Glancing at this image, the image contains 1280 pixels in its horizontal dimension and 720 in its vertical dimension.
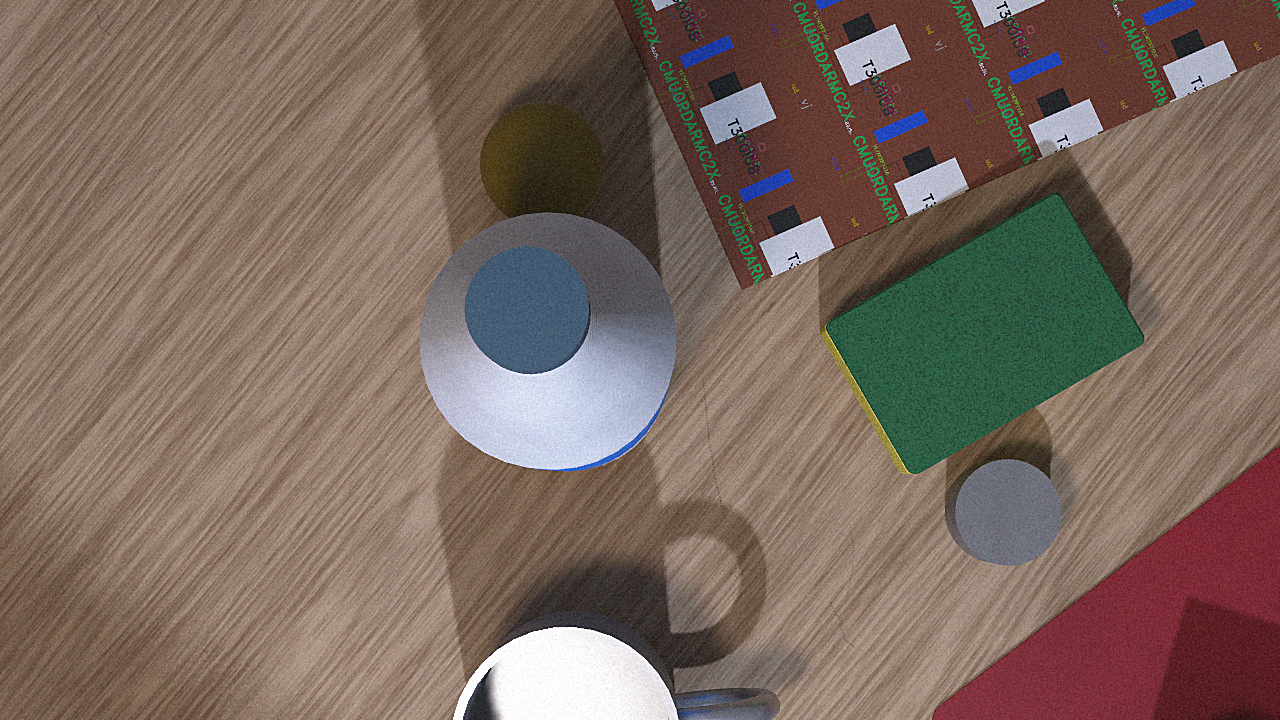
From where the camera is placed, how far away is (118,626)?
31.54 inches

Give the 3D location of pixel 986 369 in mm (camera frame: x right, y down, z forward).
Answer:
(127, 3, 773)

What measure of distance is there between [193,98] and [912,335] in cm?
29.1

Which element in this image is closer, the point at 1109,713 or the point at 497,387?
the point at 497,387

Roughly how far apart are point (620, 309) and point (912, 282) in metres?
0.217

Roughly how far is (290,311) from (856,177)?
0.730 ft

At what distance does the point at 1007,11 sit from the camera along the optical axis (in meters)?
0.804

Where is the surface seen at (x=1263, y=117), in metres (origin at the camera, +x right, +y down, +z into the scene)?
(0.241, -0.094, 0.812)

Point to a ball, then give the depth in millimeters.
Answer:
(542, 161), 764 millimeters

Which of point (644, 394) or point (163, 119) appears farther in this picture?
point (163, 119)

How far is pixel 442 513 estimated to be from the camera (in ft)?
2.636

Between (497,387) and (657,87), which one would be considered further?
(657,87)

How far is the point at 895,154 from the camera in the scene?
801mm

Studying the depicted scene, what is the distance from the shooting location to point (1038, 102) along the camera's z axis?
80.2cm

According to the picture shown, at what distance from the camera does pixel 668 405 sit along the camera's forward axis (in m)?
0.806

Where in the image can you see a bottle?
[549, 342]

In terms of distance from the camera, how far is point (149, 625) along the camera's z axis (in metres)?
0.801

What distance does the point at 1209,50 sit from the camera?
803 millimetres

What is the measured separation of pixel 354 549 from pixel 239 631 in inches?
2.11
